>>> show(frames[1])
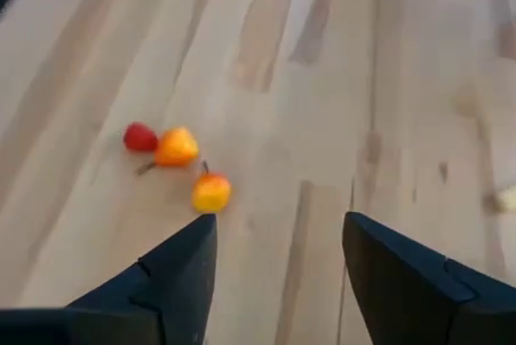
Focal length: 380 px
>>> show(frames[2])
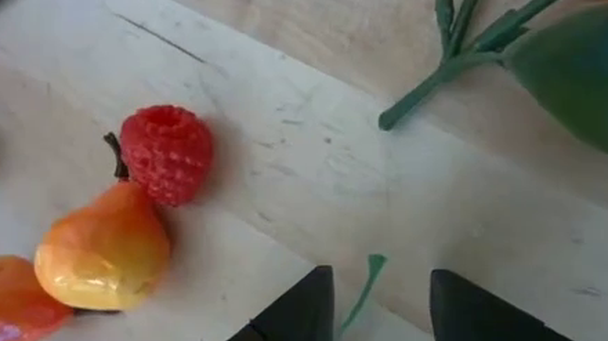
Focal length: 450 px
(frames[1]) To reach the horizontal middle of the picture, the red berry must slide right.
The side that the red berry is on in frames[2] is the left.
